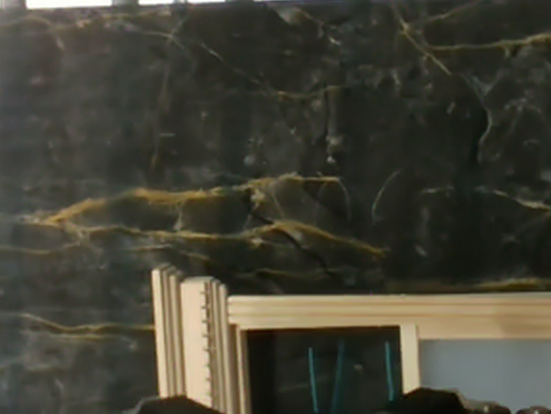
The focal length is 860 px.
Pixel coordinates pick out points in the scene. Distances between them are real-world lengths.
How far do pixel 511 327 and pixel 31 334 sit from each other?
0.165 metres

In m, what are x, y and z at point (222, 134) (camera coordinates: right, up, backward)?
(-0.018, 0.025, -0.293)

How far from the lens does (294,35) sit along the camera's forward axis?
286 millimetres

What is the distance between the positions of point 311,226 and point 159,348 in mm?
64

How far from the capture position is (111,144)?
29.9cm

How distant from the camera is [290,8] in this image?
28.5 centimetres

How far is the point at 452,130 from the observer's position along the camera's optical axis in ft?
0.923

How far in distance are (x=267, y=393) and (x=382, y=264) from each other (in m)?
0.059

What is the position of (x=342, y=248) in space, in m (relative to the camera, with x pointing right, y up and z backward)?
(0.023, -0.014, -0.291)

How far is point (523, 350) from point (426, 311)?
0.035m

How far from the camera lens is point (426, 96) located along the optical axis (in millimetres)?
282

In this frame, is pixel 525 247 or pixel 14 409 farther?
pixel 14 409

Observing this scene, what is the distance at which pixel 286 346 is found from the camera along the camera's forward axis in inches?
11.63

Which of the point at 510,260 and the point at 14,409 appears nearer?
the point at 510,260

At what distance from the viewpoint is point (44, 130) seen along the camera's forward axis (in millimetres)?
302

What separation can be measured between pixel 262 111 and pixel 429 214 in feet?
0.217

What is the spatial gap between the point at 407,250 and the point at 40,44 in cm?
14.4

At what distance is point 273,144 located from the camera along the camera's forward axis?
290 mm

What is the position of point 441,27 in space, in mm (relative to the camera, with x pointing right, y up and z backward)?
(55, 59, -279)

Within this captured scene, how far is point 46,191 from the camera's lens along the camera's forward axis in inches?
11.96
